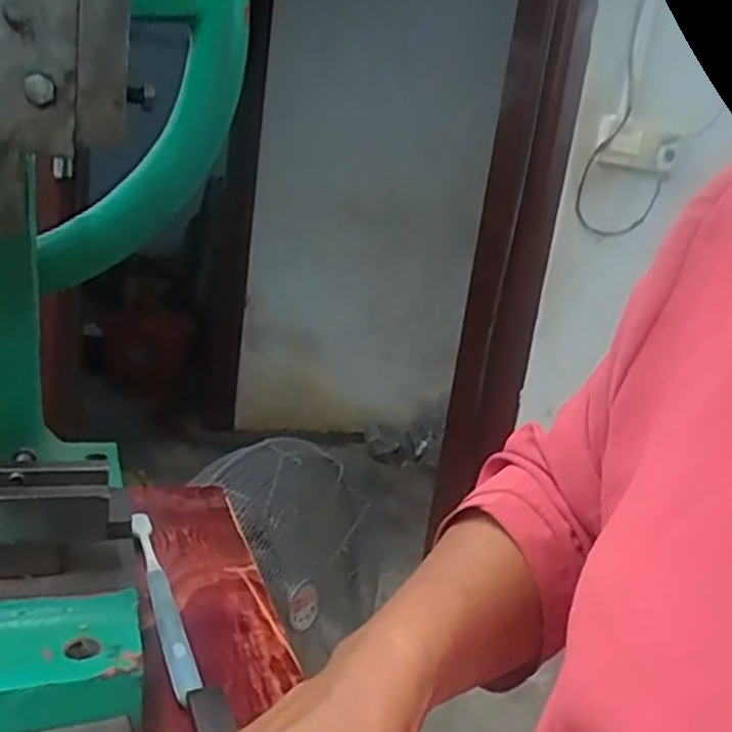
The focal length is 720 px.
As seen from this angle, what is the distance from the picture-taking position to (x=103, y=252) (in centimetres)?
53.9

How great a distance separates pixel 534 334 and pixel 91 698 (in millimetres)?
1383

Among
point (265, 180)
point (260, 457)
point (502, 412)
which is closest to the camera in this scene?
point (260, 457)

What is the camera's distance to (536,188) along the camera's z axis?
1.50 meters

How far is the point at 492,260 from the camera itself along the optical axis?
1.59m

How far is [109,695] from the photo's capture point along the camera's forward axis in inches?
12.05

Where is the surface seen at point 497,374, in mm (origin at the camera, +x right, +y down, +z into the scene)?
(300, 20, 1646)

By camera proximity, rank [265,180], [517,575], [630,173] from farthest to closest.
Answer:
[265,180], [630,173], [517,575]

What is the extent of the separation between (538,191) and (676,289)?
50.51 inches

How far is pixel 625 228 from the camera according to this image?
4.909 feet

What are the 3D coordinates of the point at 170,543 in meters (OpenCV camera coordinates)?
(-0.142, 0.129, 0.523)

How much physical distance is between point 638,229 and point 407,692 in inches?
55.62

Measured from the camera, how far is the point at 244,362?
2.88 meters

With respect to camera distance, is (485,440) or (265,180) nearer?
(485,440)

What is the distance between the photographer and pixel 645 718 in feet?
0.65

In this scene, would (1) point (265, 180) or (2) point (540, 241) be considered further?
(1) point (265, 180)

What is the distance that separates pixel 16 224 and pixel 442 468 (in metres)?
1.43

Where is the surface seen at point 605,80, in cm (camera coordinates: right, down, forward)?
(46.9, -55.8, 140.7)

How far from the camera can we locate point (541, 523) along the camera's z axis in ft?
1.17

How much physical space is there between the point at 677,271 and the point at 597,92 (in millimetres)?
1270

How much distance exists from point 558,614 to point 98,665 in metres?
0.22

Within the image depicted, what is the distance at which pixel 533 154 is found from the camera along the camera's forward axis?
58.83 inches

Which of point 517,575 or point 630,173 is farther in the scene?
point 630,173
